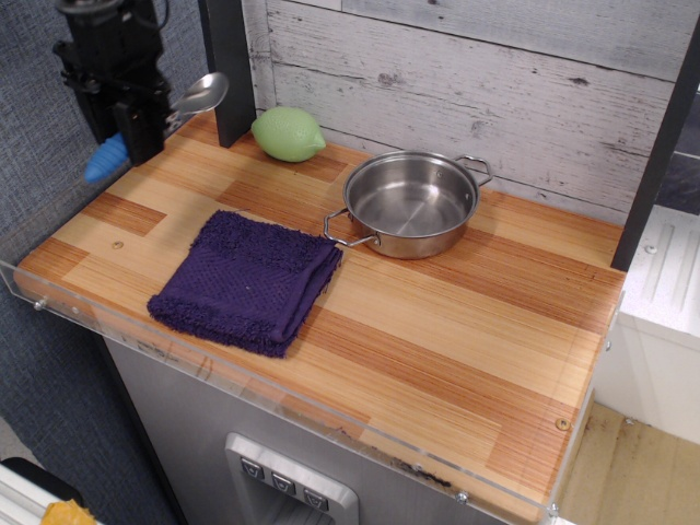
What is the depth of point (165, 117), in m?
0.41
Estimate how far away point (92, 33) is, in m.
0.39
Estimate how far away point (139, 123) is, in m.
0.42
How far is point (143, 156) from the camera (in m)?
0.44
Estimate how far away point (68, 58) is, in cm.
42.4
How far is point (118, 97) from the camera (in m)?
0.42
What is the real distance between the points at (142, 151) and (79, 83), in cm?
5.8
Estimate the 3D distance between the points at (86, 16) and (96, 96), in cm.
7.0
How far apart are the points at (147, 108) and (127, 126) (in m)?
0.02
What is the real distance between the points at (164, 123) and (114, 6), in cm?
7.1
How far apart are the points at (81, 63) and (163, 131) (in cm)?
6.4
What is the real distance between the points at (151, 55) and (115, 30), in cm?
3.3
